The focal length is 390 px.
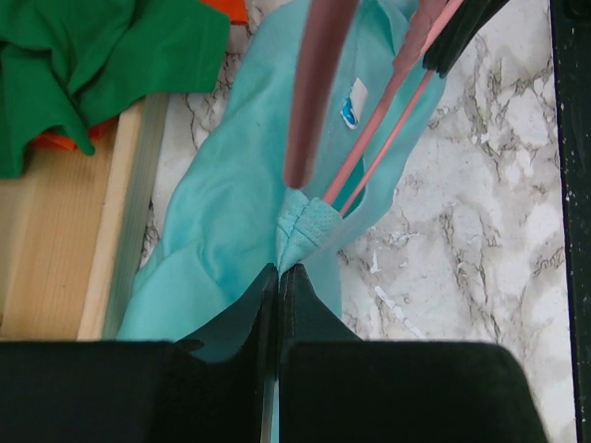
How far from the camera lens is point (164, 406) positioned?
32mm

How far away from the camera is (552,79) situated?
0.379 meters

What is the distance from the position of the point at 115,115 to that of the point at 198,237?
0.132 meters

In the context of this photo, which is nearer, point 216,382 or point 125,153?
point 216,382

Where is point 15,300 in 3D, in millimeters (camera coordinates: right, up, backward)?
(-224, -63, -312)

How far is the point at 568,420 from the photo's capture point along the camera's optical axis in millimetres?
321

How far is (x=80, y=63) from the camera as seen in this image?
30.3cm

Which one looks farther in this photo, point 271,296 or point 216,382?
point 271,296

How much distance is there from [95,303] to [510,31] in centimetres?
44.8

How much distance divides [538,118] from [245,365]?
0.415m

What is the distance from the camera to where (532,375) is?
1.069 ft

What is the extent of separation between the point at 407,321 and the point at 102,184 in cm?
28.4

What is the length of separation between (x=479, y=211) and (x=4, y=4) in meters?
0.406

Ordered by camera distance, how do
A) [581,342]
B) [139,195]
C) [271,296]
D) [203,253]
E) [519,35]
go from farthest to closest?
1. [519,35]
2. [581,342]
3. [139,195]
4. [203,253]
5. [271,296]

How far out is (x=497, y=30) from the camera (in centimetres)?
38.6

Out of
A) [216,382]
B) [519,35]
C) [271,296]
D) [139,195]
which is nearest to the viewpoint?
[216,382]

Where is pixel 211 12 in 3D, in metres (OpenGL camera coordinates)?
(-0.064, 0.160, -0.298)

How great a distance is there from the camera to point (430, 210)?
0.348 meters

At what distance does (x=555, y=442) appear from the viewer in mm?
317

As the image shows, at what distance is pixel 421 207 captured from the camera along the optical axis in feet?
1.143

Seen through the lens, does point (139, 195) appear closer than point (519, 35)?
Yes

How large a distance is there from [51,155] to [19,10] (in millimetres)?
109

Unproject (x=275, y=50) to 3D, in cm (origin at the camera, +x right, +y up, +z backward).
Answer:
(-1.6, 13.6, -31.1)
